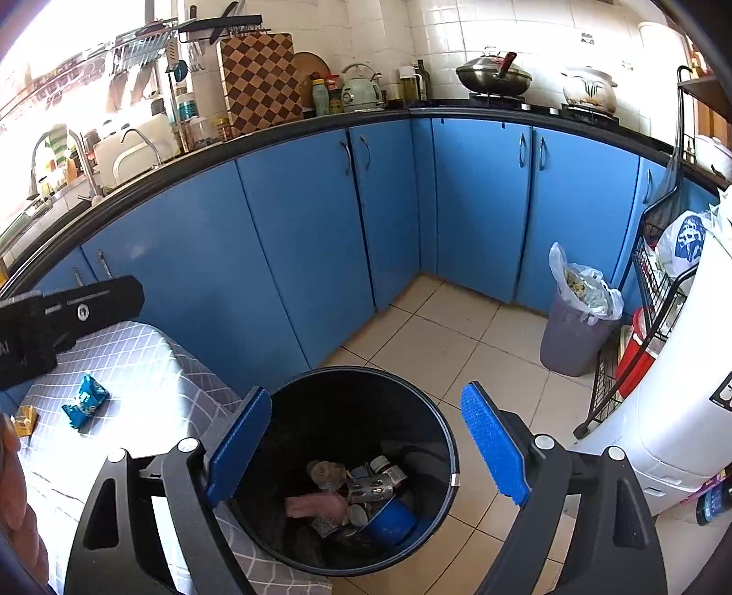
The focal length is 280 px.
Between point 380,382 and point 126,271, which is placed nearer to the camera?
point 380,382

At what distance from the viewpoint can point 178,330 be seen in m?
0.526

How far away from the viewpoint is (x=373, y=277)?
1.034m

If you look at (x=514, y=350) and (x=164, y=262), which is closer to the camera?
(x=164, y=262)

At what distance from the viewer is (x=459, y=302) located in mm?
1183

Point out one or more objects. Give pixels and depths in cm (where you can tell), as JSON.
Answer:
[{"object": "pink crumpled paper", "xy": [316, 506], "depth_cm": 34.0}, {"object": "yellow wrapper", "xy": [25, 420]}, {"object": "blue wrapper", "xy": [86, 398]}]

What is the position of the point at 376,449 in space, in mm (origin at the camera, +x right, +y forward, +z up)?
(18, 424, -227)

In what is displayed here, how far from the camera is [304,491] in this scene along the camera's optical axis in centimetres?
36.7

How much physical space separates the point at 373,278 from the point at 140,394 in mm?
886

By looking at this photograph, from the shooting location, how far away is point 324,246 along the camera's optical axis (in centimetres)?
79.8

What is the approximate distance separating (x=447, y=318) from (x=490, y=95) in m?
0.976

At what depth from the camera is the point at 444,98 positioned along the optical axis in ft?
3.770

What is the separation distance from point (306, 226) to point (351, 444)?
556 mm

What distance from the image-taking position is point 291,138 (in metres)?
0.581

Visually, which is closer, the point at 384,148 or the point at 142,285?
the point at 142,285

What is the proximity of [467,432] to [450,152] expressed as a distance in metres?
0.942

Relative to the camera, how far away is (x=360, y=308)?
104.4cm

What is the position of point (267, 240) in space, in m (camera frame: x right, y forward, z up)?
(-0.239, 0.644, 0.171)
